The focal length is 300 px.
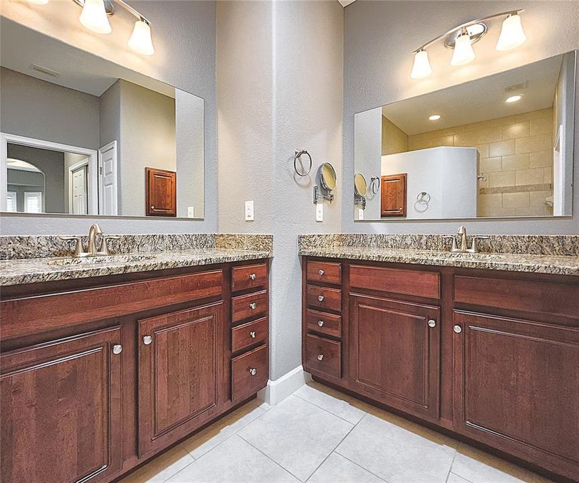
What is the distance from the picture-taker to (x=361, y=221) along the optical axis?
229cm

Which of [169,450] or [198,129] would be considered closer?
[169,450]

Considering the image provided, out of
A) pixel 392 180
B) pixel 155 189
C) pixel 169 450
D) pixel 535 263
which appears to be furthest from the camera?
pixel 392 180

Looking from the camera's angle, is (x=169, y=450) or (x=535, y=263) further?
(x=169, y=450)

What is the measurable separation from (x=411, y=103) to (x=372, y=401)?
193 cm

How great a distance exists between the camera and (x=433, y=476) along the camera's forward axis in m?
1.28

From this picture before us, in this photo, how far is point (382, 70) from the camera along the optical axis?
219 cm

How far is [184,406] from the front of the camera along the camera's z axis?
1.36m

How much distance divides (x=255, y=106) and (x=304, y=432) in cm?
187

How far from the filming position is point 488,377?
1.31m

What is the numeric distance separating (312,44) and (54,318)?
2.14 meters

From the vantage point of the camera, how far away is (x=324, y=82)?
2.19 m

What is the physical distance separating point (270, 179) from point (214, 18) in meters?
1.24

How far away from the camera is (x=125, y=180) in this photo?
166 cm

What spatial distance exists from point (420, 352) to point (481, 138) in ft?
4.33

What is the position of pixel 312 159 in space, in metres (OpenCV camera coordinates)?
(0.16, -0.56, 2.08)

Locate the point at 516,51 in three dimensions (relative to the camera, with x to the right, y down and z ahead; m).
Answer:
(1.27, -1.06, 1.69)

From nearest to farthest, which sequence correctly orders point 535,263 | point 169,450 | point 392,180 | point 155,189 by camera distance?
point 535,263 → point 169,450 → point 155,189 → point 392,180

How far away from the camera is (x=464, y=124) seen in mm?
1881

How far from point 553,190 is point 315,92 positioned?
5.01 feet

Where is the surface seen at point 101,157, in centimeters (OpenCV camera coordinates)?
(-98, -44, 157)

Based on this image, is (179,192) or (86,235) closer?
(86,235)

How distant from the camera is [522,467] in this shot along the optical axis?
1.32 meters
